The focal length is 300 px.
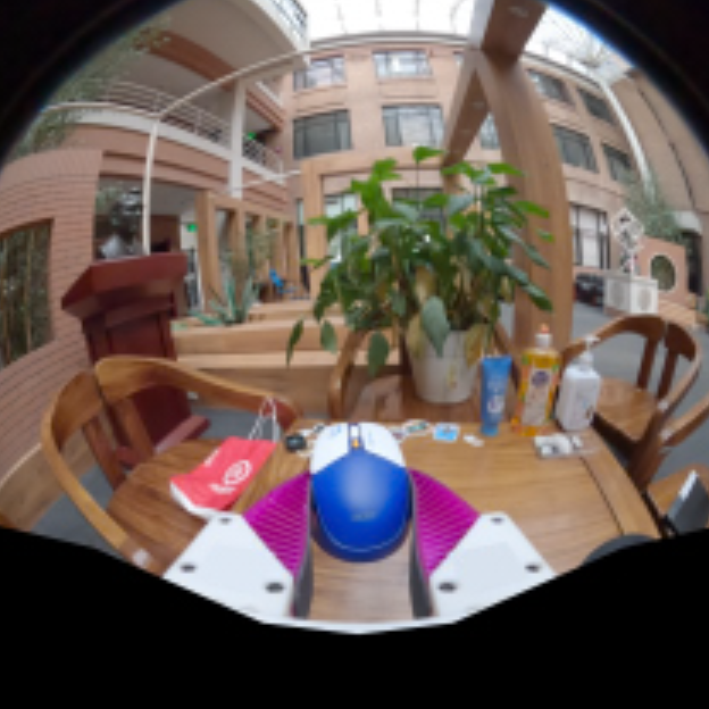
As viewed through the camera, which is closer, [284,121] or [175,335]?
[175,335]

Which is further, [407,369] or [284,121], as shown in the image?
[284,121]

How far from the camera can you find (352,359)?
43.19 inches

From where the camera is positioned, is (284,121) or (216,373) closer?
(216,373)

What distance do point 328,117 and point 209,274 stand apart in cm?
560.0

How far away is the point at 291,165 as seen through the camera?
6993mm

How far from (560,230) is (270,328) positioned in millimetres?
2071

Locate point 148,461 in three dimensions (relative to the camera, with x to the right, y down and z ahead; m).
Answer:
(-0.701, 0.356, 0.778)

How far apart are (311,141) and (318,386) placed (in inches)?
311.22

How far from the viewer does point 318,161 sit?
4026 millimetres

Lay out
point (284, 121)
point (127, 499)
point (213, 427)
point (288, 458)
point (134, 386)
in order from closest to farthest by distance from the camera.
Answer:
point (288, 458), point (127, 499), point (134, 386), point (213, 427), point (284, 121)

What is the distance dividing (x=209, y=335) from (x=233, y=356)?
1.314ft

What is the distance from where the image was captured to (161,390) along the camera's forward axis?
1471mm

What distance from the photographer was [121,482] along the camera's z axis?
67.3 centimetres

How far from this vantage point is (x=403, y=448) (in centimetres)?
53.9

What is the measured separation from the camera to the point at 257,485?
452mm

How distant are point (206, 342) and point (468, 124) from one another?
3.42m

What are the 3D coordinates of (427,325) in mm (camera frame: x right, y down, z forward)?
(196, -79, 783)

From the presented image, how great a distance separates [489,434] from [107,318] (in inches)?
60.13

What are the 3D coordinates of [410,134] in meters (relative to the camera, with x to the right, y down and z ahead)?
(1.400, -5.620, 5.941)

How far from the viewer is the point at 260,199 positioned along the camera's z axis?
6.26m

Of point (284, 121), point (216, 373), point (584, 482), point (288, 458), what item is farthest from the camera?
point (284, 121)

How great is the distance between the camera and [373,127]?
5.99 m
